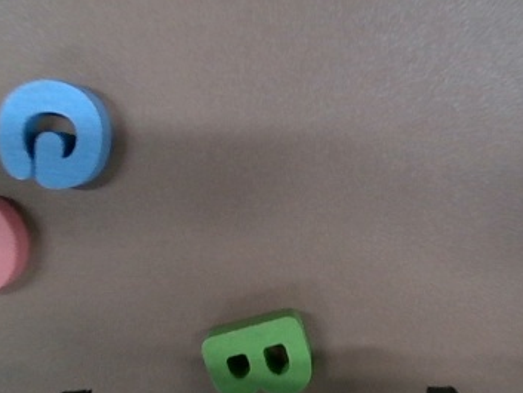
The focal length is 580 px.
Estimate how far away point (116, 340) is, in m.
0.18
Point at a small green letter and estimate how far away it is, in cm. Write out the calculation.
Pixel: (255, 355)
Edge pixels: (210, 373), (309, 347)
Apparent span = √((309 - 210)² + (373 - 347)²) = 102 px
Actual span ≈ 3.1 cm
Distance = focal length · actual span / apparent span = 580 · 3.1 / 102 = 17.6 cm
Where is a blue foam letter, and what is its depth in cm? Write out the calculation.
Pixel: (61, 159)
Edge pixels: (53, 80), (53, 187)
Apparent span = 187 - 80 = 107 px
Actual span ≈ 3.0 cm
Distance = focal length · actual span / apparent span = 580 · 3.0 / 107 = 16.3 cm
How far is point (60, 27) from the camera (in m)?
0.17
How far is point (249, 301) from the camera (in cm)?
17.7
